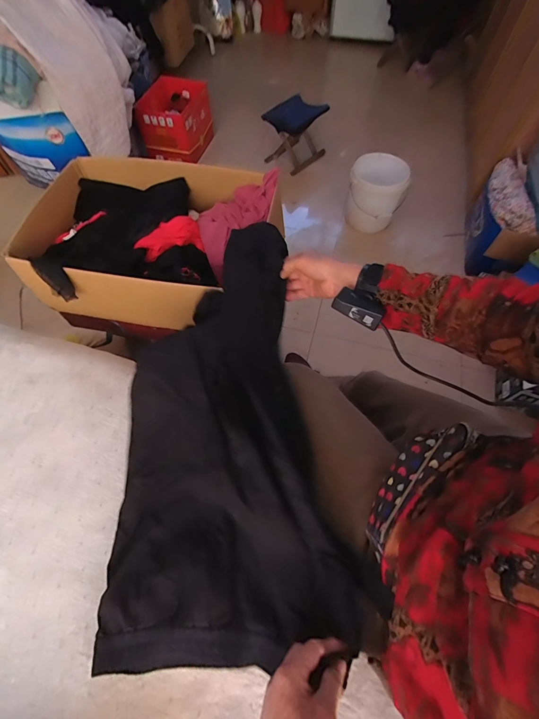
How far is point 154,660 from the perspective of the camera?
400mm

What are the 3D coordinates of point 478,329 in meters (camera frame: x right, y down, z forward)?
(0.243, -0.035, 0.383)

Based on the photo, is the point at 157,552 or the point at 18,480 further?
the point at 18,480

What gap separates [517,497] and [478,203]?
4.834 feet

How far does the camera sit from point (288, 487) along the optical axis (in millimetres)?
411

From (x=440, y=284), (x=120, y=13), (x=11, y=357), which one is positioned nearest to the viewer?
(x=440, y=284)

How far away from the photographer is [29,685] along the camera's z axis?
392 mm

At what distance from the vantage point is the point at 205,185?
74.8cm

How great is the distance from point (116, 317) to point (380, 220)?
1249mm

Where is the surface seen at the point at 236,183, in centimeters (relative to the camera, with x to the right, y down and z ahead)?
(-7.3, -38.9, 72.7)

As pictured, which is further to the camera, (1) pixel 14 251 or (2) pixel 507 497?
(1) pixel 14 251

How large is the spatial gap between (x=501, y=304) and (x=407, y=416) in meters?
0.301

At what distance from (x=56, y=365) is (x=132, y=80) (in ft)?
5.557

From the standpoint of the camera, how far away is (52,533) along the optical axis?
0.469m

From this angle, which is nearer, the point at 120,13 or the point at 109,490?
the point at 109,490

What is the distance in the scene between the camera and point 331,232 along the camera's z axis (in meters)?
1.586

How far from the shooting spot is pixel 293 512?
400 millimetres

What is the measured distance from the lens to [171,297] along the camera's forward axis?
0.592m

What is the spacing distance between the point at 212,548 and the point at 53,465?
0.923 feet

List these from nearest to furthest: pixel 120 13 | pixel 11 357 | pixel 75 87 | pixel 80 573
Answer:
pixel 80 573 < pixel 11 357 < pixel 75 87 < pixel 120 13

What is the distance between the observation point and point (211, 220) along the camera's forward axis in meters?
0.718

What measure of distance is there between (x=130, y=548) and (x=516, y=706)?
0.428m

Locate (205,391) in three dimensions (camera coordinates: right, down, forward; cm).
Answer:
(-9.0, 4.5, 46.8)
